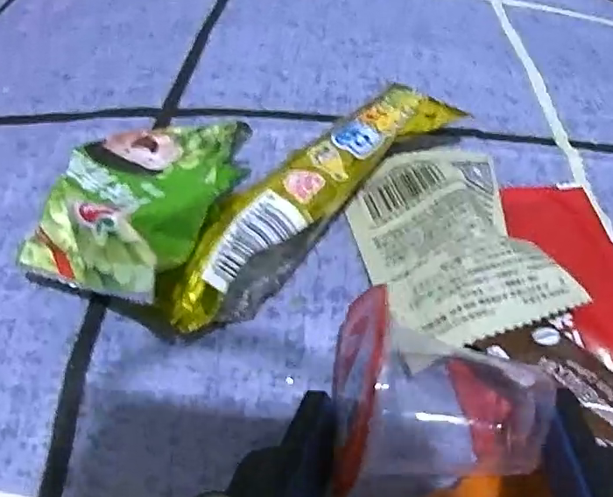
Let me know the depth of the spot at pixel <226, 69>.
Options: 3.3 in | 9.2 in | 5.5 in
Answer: 9.2 in
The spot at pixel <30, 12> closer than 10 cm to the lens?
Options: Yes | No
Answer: No
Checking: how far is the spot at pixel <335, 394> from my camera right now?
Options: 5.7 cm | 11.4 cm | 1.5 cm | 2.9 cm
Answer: 11.4 cm
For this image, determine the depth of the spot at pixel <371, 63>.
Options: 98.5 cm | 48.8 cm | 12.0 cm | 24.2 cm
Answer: 24.2 cm
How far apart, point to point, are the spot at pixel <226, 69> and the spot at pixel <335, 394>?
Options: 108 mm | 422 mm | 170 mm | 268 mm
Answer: 170 mm
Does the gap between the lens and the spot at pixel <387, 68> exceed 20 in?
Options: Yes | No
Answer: No
